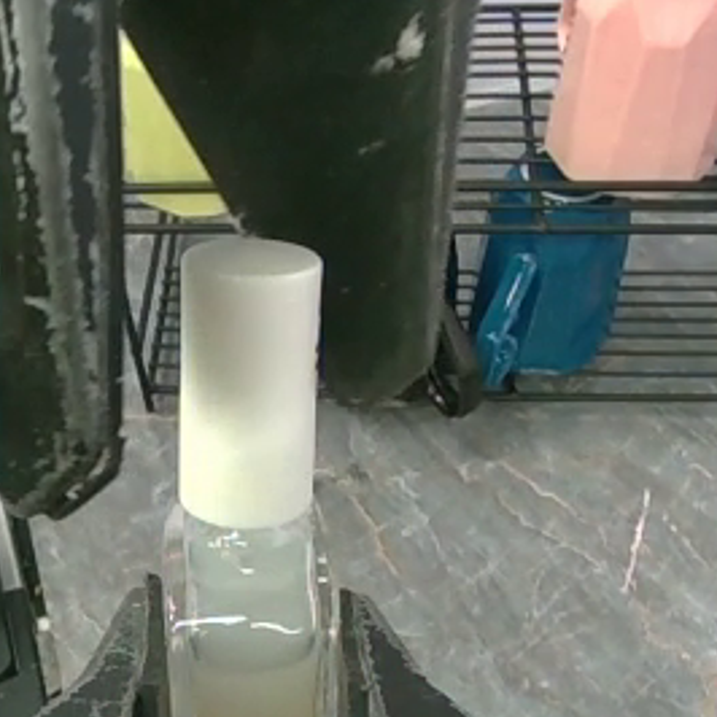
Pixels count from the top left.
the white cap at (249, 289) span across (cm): 1.5
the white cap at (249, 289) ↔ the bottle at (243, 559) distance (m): 0.031
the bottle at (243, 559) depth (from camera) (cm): 12.1
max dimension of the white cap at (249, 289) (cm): 3.2
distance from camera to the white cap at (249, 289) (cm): 11.0
